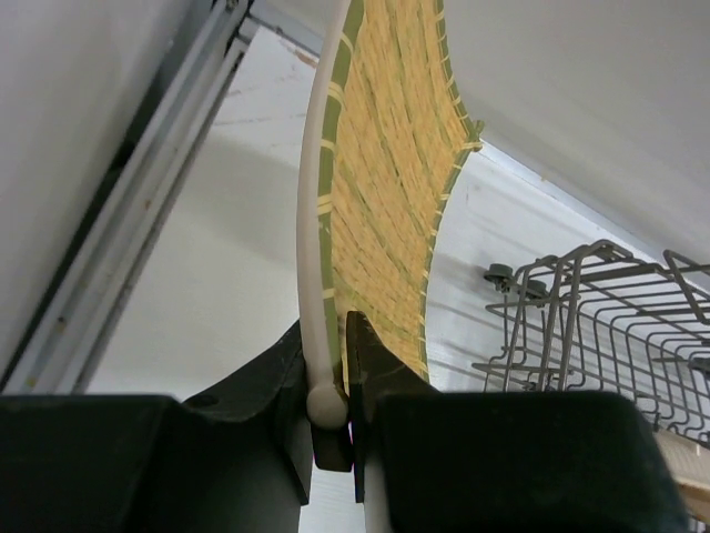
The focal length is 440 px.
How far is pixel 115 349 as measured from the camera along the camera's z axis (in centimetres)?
35.6

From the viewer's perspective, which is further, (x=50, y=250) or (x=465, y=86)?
(x=465, y=86)

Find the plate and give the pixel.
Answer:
(387, 168)

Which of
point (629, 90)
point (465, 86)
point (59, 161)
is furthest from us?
point (465, 86)

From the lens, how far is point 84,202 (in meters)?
0.407

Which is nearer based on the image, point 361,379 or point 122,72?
point 361,379

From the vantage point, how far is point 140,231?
0.398 meters

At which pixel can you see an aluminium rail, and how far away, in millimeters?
(133, 223), 406 millimeters

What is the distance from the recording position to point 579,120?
488 millimetres

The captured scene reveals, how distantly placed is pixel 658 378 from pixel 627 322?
3.63 inches

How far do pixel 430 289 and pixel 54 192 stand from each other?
37.4cm

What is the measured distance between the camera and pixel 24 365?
368 millimetres

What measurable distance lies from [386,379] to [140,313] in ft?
1.116

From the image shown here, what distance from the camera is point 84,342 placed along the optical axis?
1.207ft

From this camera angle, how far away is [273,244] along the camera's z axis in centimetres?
42.2

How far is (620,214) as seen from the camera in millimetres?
624

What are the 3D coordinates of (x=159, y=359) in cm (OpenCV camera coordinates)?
(-16.8, 7.3, 36.7)

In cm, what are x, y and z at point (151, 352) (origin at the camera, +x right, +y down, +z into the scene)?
(-17.4, 6.7, 36.5)

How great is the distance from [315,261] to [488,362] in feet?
1.424
